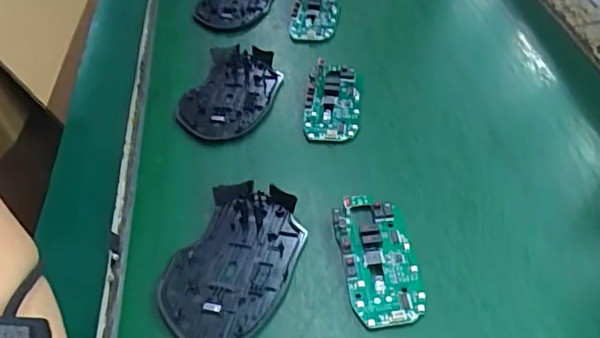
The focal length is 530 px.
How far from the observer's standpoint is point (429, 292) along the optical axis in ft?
1.021

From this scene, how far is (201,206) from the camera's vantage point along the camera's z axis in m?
0.353

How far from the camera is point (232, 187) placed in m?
0.358

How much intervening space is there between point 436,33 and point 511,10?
0.092 metres

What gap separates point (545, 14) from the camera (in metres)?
0.496

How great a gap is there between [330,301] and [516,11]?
37.2 centimetres

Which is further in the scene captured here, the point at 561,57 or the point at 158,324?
the point at 561,57

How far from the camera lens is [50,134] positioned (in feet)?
1.587

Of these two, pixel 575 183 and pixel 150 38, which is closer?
pixel 575 183

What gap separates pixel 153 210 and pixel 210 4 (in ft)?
0.740

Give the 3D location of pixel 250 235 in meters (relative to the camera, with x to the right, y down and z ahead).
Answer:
(-0.032, 0.044, 0.342)

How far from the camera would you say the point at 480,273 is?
1.094 ft

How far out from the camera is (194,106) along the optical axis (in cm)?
42.3

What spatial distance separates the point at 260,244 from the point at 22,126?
27.4 centimetres

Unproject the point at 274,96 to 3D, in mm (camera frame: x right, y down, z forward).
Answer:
(-20, -57, 426)

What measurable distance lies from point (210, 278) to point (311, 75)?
0.192m

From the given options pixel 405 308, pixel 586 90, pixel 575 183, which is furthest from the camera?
pixel 586 90

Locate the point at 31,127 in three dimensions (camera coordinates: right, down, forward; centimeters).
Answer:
(-23.4, -3.6, 48.2)

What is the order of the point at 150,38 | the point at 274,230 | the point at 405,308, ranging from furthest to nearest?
the point at 150,38, the point at 274,230, the point at 405,308

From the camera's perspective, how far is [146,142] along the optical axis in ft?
1.323

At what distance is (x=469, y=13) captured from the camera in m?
0.547

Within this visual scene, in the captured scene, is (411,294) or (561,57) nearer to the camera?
(411,294)

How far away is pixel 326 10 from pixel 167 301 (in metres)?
0.297
